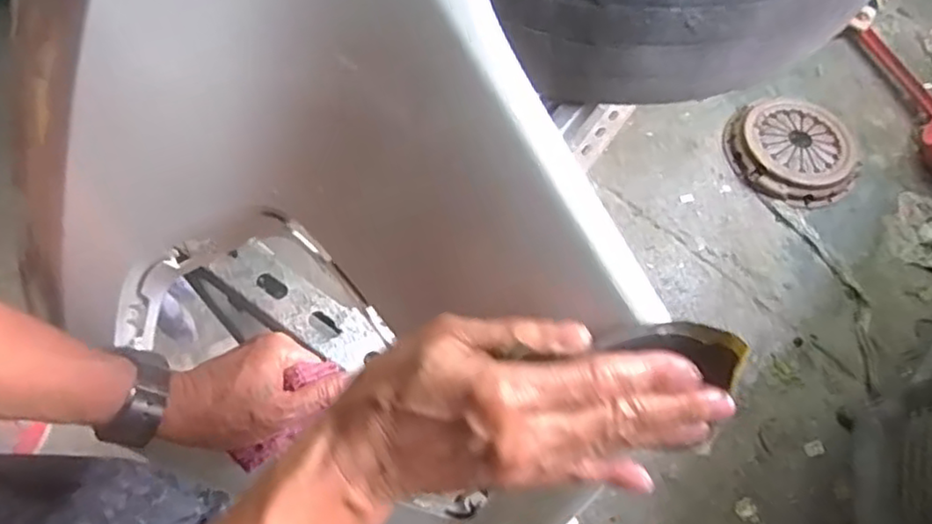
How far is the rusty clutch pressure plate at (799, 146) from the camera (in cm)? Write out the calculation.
Opposite edges: (724, 152), (858, 152)
Actual size ≈ 30.2 cm
Size in the image = 858 - 724 = 134 px
Focal length ≈ 660 px
Distance from the camera = focal length · actual size / size in the image = 660 · 30.2 / 134 = 148.7 cm
